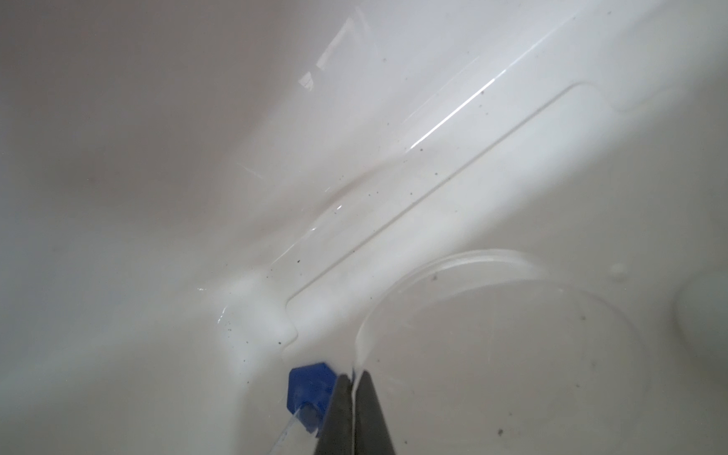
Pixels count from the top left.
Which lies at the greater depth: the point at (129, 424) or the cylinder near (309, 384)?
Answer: The point at (129, 424)
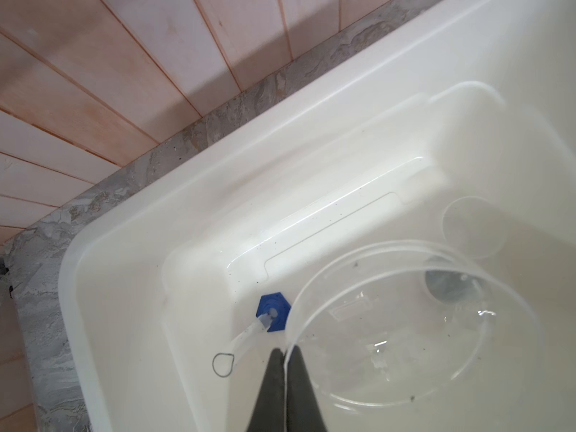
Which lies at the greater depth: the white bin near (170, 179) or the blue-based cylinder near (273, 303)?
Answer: The blue-based cylinder
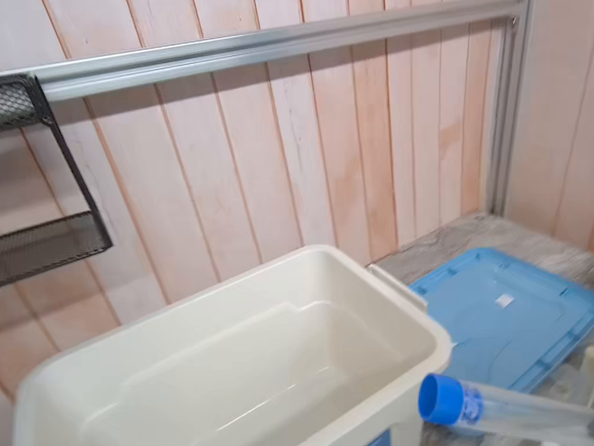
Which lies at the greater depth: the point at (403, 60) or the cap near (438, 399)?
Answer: The point at (403, 60)
